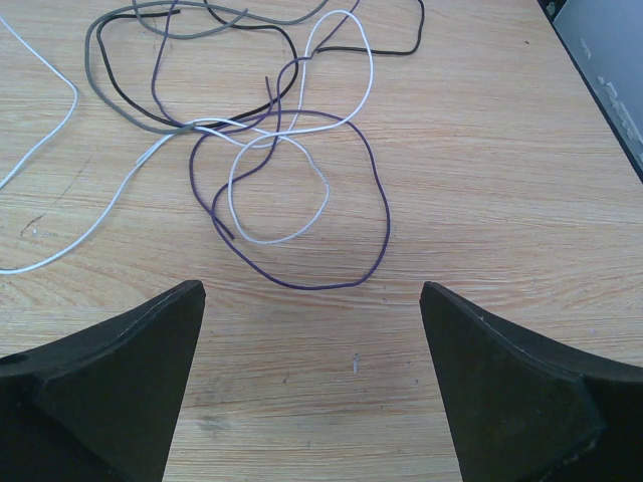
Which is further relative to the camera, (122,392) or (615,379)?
(122,392)

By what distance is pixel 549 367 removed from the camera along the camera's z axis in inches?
2.76

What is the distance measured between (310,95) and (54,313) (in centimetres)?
21.9

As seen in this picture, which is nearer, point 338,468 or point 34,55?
point 338,468

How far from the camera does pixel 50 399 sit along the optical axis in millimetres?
64

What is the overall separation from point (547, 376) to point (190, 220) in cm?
20.2

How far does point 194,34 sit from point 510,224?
11.07 inches

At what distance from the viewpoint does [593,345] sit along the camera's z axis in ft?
0.710

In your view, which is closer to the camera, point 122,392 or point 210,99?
point 122,392

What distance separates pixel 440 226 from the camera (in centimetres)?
24.8

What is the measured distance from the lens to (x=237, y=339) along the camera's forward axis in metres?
0.199

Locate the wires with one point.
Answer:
(216, 125)

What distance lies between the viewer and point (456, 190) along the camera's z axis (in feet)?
0.867

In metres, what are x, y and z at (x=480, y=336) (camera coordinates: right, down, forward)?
(0.042, 0.024, 0.096)

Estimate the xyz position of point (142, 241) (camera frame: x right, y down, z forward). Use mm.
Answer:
(-96, 1, 222)

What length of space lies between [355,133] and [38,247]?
208 millimetres

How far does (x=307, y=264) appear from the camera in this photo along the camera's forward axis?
225 mm

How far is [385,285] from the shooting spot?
22.3 cm
